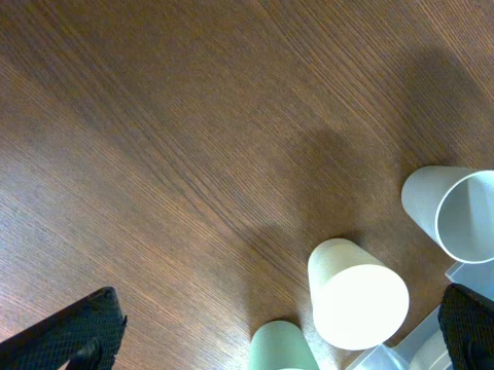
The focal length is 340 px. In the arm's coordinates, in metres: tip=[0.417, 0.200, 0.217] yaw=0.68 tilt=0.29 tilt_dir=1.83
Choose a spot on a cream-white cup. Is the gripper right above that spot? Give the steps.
Cream-white cup: at (465, 205)
Going straight down, the gripper lands at: (255, 174)
Gap right in the image ≈ 0.201 m
Gap up in the image ≈ -0.027 m
Image right, in the arm's axes = (cos(yaw), sin(yaw)) = (cos(0.68), sin(0.68)) = (0.778, 0.629)
Image up, in the arm's axes = (-sin(yaw), cos(yaw)) = (-0.629, 0.778)
Move = gap right × image right + gap up × image up = 0.201 × (0.778, 0.629) + (-0.027) × (-0.629, 0.778) = (0.173, 0.105) m
Target = tip + move = (0.417, 0.200) + (0.173, 0.105) = (0.590, 0.305) m
Distance to move = √(0.173² + 0.105²) = 0.202 m
Lined up (within 0.02 m)? 0.202 ≥ 0.02, so no
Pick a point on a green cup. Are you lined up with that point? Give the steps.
Green cup: at (280, 350)
Going straight down, the gripper lands at: (255, 174)
Gap right in the image ≈ 0.020 m
Gap up in the image ≈ -0.150 m
Image right, in the arm's axes = (cos(yaw), sin(yaw)) = (cos(0.68), sin(0.68)) = (0.778, 0.629)
Image up, in the arm's axes = (-sin(yaw), cos(yaw)) = (-0.629, 0.778)
Move = gap right × image right + gap up × image up = 0.020 × (0.778, 0.629) + (-0.150) × (-0.629, 0.778) = (0.110, -0.104) m
Target = tip + move = (0.417, 0.200) + (0.110, -0.104) = (0.527, 0.096) m
Distance to move = √(0.110² + (-0.104)²) = 0.151 m
Lined up (within 0.02 m)? 0.151 ≥ 0.02, so no
